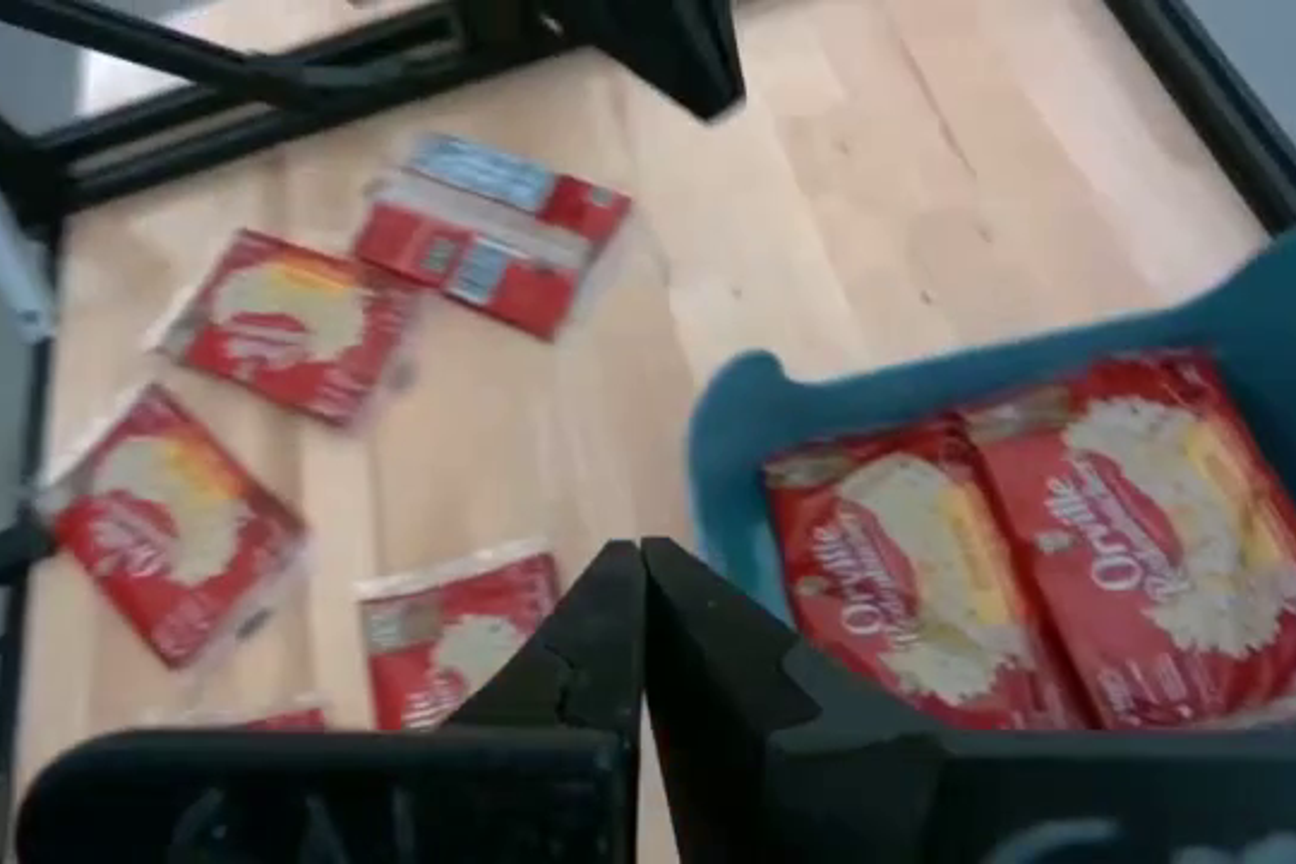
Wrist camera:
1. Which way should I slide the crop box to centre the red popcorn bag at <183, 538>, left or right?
left
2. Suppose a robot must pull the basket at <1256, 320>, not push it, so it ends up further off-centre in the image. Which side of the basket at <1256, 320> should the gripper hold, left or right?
right
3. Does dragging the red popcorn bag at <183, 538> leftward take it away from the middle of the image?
yes
